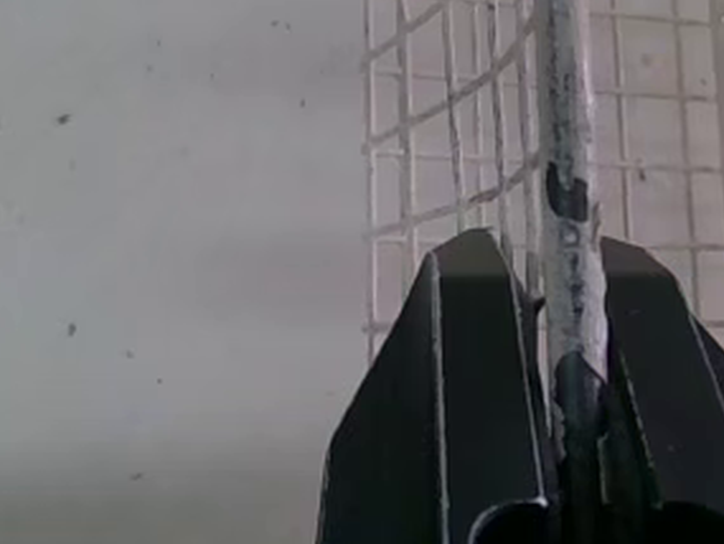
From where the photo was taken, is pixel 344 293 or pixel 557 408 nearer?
pixel 557 408

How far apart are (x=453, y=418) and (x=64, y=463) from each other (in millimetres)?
112

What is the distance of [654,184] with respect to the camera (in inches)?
7.31

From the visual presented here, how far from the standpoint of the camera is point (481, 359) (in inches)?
2.78

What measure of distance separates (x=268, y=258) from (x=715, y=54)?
0.098 meters

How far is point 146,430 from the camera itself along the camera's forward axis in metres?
0.165

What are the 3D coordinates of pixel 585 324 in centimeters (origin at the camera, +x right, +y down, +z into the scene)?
(1.6, 0.4, 7.1)

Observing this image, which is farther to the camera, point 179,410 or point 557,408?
point 179,410

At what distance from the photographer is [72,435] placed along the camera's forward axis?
0.164 metres

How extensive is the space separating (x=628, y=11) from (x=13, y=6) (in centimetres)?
11.5

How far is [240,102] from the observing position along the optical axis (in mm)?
175

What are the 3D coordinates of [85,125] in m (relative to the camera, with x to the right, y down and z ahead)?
(-0.047, -0.025, 0.171)

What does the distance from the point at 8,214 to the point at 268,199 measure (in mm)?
42

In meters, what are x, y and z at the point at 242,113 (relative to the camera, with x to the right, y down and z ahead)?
(-0.021, -0.028, 0.175)

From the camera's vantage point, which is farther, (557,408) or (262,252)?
(262,252)

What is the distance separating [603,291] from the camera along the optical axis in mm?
72

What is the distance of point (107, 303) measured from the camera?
167 millimetres

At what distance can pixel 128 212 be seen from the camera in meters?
0.170

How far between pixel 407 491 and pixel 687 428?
0.76 inches

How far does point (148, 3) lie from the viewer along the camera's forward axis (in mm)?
176

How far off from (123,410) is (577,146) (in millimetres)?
113
